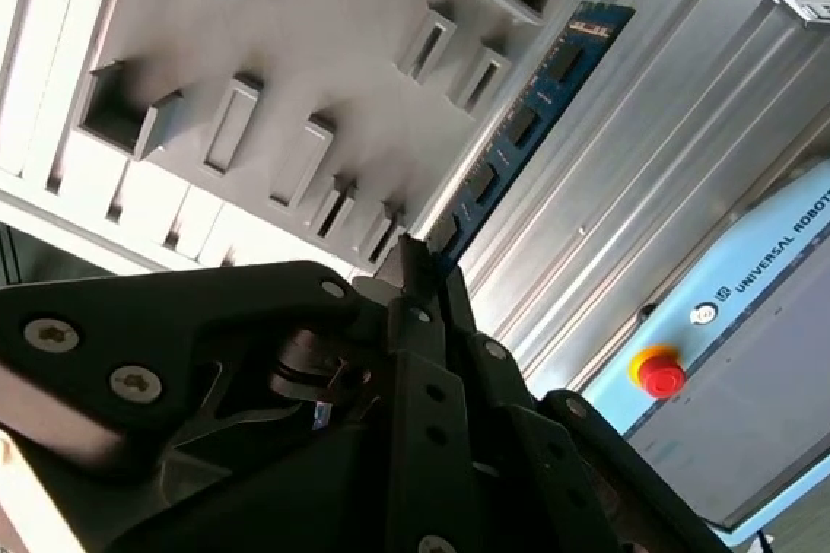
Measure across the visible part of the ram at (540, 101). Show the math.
True size ≈ 7.2 cm
Edges: (436, 249), (609, 5)
Apparent size = sqrt((609 - 436)^2 + (249 - 5)^2) = 299 px
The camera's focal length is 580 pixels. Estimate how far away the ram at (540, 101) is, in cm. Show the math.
Depth = focal length * true size / apparent size = 580 * 7.2 / 299 = 14.0 cm
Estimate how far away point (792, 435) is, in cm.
46.5
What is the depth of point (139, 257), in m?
0.399
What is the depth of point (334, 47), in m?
0.322
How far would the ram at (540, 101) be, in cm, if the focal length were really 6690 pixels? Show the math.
Depth = focal length * true size / apparent size = 6690 * 7.2 / 299 = 161.1 cm
